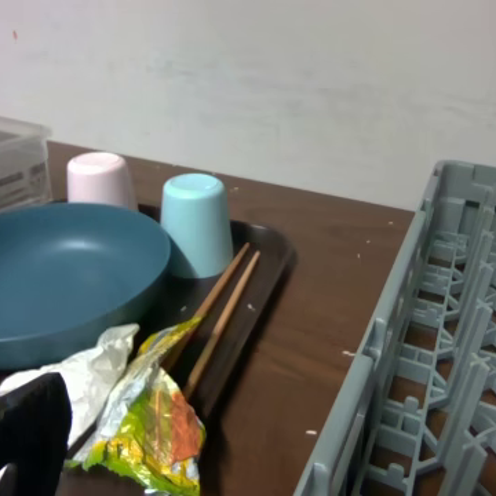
### In 'from the camera, the light blue cup at (x=196, y=221) is on the ___ of the white cup at (x=98, y=171)', which option is correct, left or right?
right

### With x counting up from the image's left edge, would assigning the white cup at (x=98, y=171)'s x to the light blue cup at (x=196, y=221) by mistake give an x that is too small or too large?
too small

